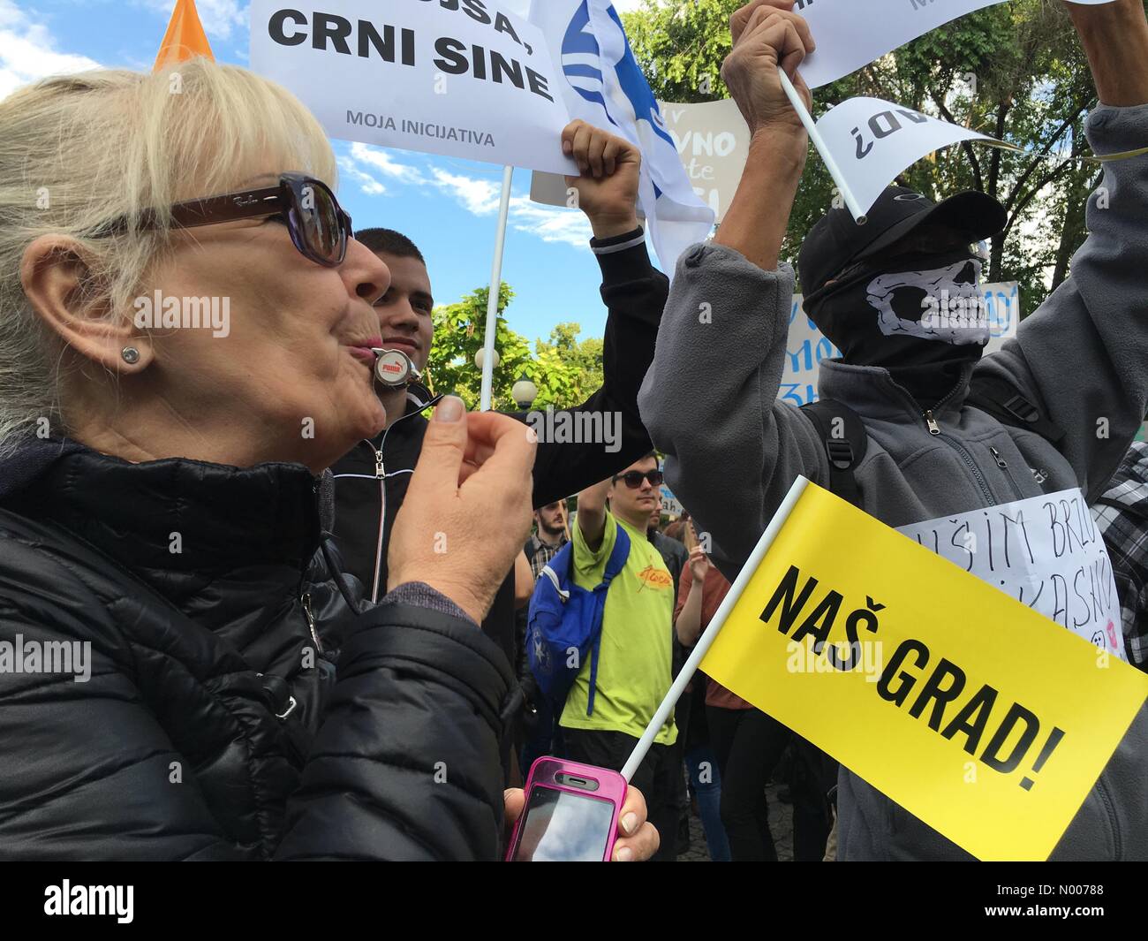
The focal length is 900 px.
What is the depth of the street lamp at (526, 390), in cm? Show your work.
Endpoints: (524, 374), (524, 409)
Physical size ~ 29.7 cm
Apparent size = 409 - 374 = 35 px
Distance from the camera = focal length * physical size / apparent size = 900 * 29.7 / 35 = 763.7 cm
